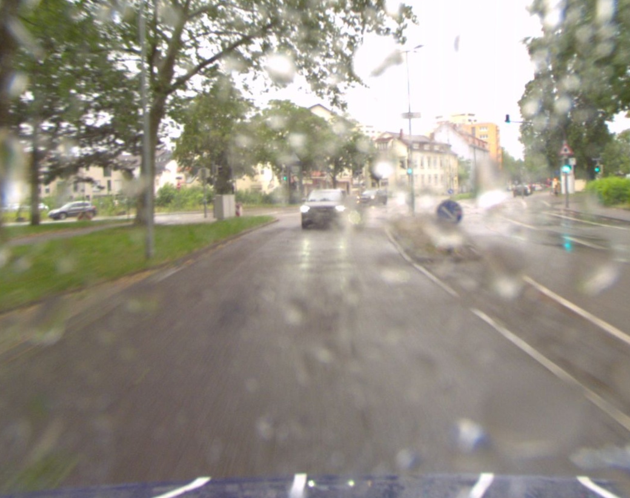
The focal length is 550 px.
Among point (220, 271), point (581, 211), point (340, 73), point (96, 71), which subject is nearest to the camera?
point (220, 271)

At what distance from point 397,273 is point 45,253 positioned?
904 cm

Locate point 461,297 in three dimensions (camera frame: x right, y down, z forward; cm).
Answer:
(228, 73, 879)

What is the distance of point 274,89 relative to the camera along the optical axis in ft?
80.4

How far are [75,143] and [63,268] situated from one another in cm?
2183

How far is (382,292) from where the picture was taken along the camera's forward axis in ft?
30.0

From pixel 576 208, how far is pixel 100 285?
32255 mm

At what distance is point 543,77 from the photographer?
221 ft

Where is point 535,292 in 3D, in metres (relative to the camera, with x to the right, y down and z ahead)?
(3.56, 0.68, 9.12)

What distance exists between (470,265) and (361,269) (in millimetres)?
2271

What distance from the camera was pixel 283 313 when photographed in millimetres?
7862

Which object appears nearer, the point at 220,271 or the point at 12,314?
the point at 12,314

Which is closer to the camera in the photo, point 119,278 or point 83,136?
point 119,278

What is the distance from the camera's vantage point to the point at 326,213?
23.4 m

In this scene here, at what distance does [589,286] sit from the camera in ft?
31.2

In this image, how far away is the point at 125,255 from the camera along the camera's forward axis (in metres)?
13.1

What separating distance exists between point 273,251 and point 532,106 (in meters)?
66.8

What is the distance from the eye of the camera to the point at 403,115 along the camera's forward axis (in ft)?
91.8

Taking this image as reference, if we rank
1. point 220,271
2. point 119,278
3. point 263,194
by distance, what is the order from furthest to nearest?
point 263,194
point 220,271
point 119,278

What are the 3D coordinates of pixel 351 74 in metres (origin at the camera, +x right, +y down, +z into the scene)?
(1.51, -7.39, 22.79)

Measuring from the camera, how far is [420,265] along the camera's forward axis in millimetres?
12039

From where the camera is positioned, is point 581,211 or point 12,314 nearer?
point 12,314

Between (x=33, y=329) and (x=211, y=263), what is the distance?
600 centimetres
